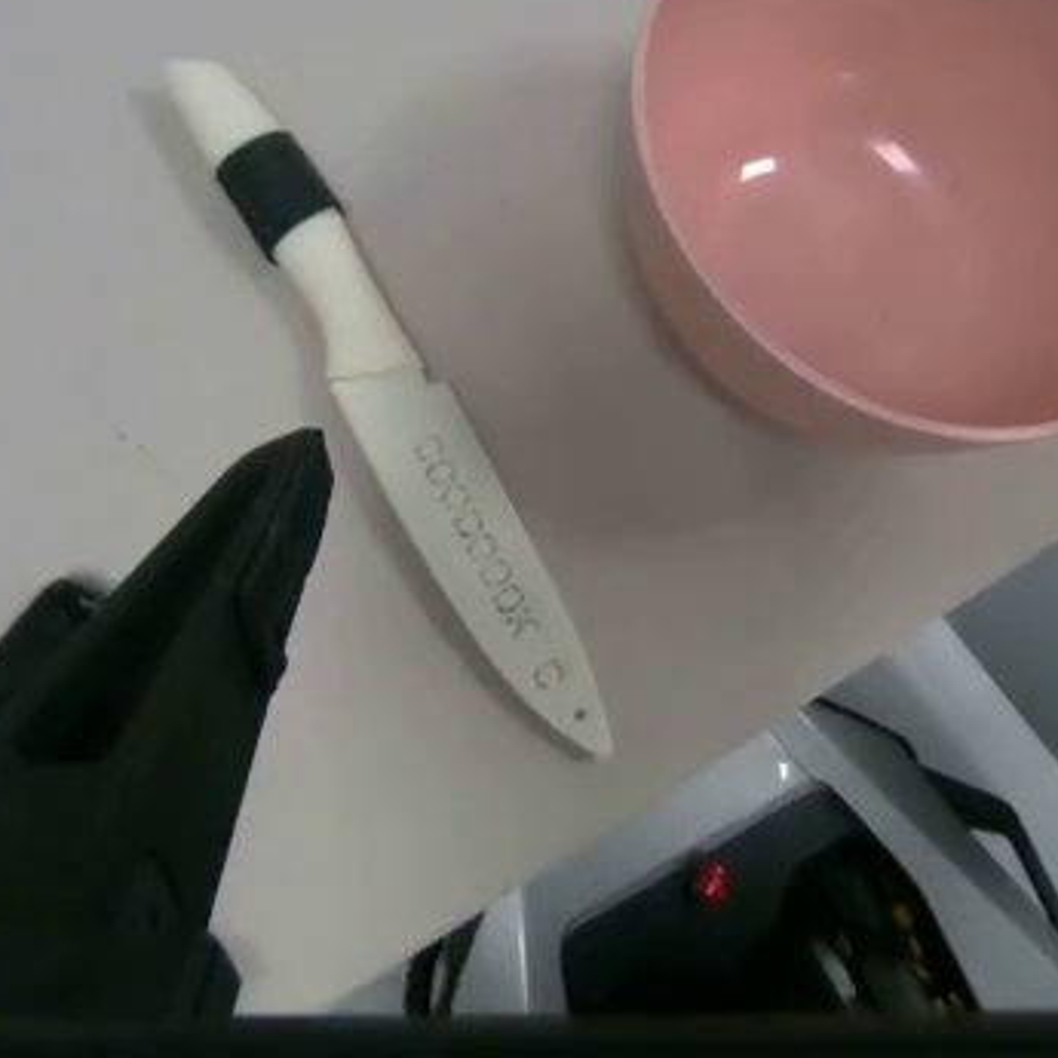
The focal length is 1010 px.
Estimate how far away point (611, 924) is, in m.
0.785
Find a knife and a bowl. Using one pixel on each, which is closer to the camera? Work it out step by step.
Knife: at (403, 415), depth: about 26.5 cm
Bowl: at (912, 182), depth: about 30.7 cm
Compare the depths: 26.5 < 30.7
Closer: knife
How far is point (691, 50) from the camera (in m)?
0.272
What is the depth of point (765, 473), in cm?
29.4
